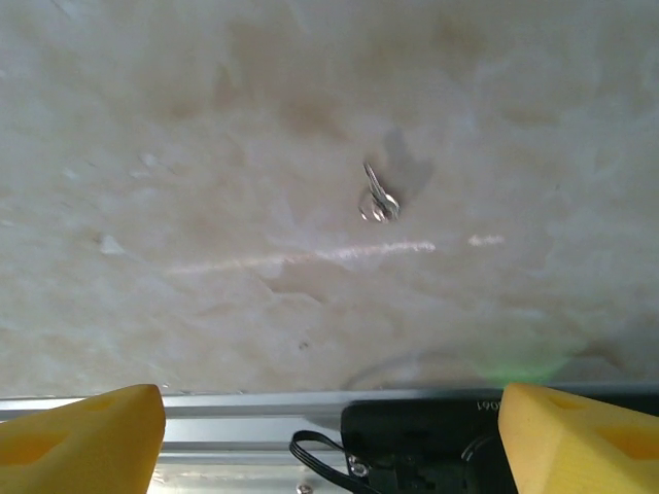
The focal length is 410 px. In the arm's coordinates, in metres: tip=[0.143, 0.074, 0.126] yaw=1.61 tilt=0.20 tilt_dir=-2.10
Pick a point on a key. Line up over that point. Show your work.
Key: pixel (378, 196)
Where the gripper would land: (370, 245)
Gap right in the picture: about 0.003 m
Gap up in the picture: about 0.025 m
Picture right, in the arm's axes = (cos(yaw), sin(yaw)) = (cos(1.61), sin(1.61)) = (-0.039, 0.999)
Picture up, in the arm's axes = (-sin(yaw), cos(yaw)) = (-0.999, -0.039)
Move = gap right * picture right + gap up * picture up = 0.003 * (-0.039, 0.999) + 0.025 * (-0.999, -0.039) = (-0.025, 0.002) m
Goal = tip + move = (0.143, 0.074) + (-0.025, 0.002) = (0.118, 0.076) m
Distance to move = sqrt((-0.025)^2 + 0.002^2) = 0.025 m
Lined up before the move (within 0.02 m)? 0.025 >= 0.02, so no
